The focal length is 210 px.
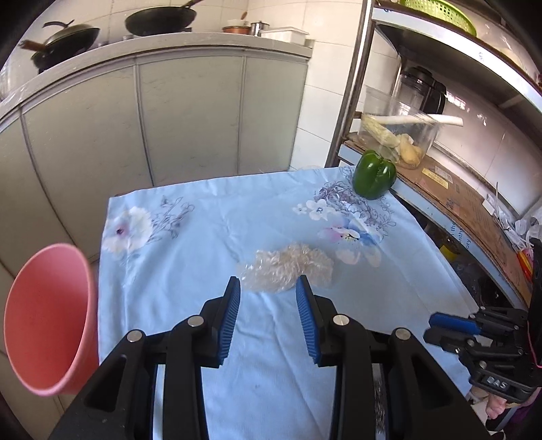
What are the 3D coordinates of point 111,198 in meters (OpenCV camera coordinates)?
(-0.254, -0.050, 0.263)

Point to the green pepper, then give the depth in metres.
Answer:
(374, 177), 0.322 metres

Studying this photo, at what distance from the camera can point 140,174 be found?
61.8cm

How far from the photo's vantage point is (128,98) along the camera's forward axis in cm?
42.2

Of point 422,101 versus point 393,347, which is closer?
point 393,347

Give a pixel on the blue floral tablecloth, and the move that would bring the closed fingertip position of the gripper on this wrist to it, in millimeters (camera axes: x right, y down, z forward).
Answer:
[175, 264], offset (-107, 5, 90)

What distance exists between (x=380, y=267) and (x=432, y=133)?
1.373 feet

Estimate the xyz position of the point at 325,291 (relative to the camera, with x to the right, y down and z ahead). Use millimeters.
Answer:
(64, 70, 224)

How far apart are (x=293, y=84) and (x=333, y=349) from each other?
3.438 feet

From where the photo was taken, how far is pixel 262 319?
193mm

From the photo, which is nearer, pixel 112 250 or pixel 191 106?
pixel 112 250

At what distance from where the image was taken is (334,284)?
231 mm

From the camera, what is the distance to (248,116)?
0.785 meters

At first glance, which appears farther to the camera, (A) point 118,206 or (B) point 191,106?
(B) point 191,106

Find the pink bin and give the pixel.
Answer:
(47, 321)

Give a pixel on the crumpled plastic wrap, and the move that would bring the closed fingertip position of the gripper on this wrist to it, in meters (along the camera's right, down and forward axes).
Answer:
(288, 267), offset (0.018, 0.001, 0.067)

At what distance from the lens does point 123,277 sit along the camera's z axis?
0.630 ft

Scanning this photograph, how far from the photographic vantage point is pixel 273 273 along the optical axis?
0.194 meters

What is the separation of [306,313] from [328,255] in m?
0.181

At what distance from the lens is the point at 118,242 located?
0.219m

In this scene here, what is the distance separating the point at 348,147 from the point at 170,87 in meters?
0.566
